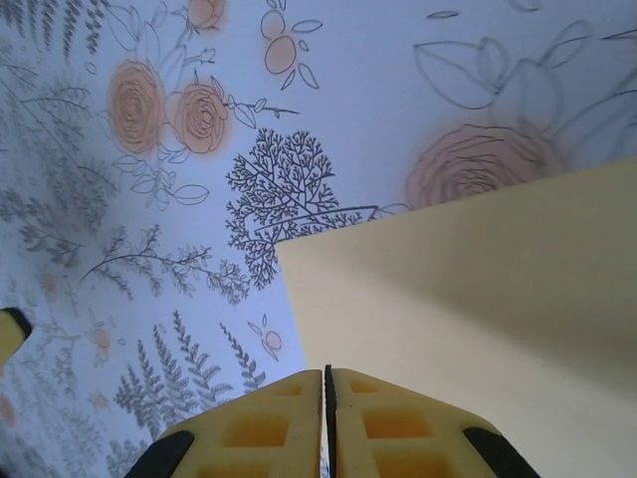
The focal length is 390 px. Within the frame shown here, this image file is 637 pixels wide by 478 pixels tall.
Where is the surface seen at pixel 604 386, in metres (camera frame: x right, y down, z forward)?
(0.071, 0.037, 0.096)

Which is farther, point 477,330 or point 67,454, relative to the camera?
point 67,454

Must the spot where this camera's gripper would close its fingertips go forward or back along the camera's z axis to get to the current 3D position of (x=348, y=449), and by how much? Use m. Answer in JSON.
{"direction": "back", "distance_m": 0.035}

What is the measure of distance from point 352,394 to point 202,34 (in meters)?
0.14

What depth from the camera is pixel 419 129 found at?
10.9 centimetres

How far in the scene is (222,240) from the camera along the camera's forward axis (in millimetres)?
155

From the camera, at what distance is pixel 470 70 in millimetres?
99

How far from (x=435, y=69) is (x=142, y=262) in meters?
0.15

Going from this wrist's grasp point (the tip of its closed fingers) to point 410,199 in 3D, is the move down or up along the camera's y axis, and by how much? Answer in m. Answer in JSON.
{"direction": "up", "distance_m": 0.047}

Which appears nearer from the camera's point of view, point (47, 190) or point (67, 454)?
point (47, 190)

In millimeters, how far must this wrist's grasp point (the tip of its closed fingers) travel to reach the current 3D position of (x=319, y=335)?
45

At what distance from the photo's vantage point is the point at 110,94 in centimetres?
17.6

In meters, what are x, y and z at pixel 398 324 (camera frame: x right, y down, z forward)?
(0.024, 0.027, 0.122)

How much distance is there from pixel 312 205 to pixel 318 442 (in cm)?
8.3

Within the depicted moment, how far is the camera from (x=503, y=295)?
0.10 meters

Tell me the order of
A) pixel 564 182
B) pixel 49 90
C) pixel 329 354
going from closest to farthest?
pixel 564 182
pixel 329 354
pixel 49 90

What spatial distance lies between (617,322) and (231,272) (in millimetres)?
125

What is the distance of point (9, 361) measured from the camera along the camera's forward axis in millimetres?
294

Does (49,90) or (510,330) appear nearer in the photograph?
(510,330)

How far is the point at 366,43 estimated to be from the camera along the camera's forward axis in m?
0.11

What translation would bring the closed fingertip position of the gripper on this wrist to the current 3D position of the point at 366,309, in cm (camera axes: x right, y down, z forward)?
(1.4, -1.3, 3.4)

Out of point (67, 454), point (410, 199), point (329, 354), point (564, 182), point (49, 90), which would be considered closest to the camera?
point (564, 182)

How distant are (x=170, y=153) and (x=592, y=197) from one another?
148mm

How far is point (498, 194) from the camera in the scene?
0.332 ft

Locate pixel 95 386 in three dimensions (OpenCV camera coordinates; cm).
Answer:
(-13.7, 8.9, 23.2)

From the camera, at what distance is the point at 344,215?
0.411ft

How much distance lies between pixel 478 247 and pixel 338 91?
6.2cm
